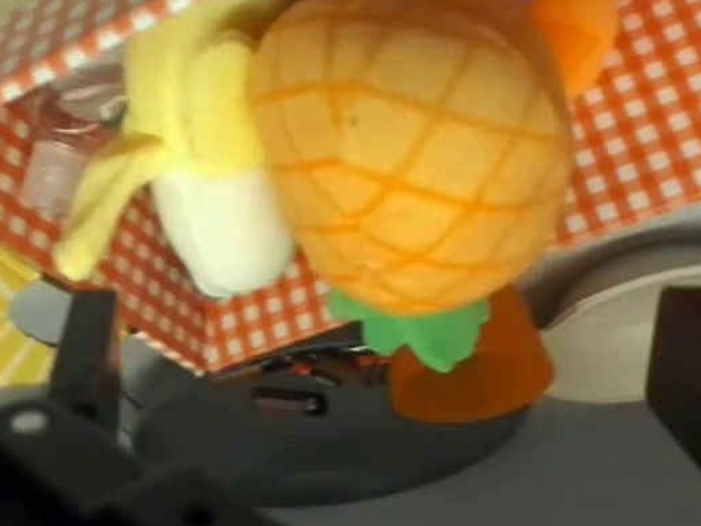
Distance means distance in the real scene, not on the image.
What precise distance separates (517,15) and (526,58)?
0.01 m

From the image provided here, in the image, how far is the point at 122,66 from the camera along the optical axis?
0.996ft

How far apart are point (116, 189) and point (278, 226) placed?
52mm

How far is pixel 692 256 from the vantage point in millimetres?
561

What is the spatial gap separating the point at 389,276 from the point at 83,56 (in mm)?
95

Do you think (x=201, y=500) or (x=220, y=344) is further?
(x=220, y=344)

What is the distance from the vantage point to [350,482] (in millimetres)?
671

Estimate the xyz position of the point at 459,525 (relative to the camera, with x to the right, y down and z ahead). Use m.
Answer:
(0.067, 0.168, 0.673)

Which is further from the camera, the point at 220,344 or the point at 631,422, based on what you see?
the point at 631,422

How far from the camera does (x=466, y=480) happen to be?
26.71 inches

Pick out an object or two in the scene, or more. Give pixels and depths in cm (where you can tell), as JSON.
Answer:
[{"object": "orange cup", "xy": [485, 372]}, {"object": "yellow banana", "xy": [207, 102], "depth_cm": 27.3}, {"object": "dark pan", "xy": [322, 465], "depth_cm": 64.0}, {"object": "stuffed pineapple", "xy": [418, 126], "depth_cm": 22.8}]

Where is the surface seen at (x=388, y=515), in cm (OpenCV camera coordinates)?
(2.2, 16.6, 68.2)

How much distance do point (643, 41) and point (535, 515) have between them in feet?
1.24

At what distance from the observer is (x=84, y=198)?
298 millimetres

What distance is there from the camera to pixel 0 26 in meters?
0.27

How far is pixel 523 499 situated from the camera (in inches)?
26.33

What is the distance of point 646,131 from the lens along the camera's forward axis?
14.25 inches

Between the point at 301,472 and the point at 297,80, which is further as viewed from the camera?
the point at 301,472
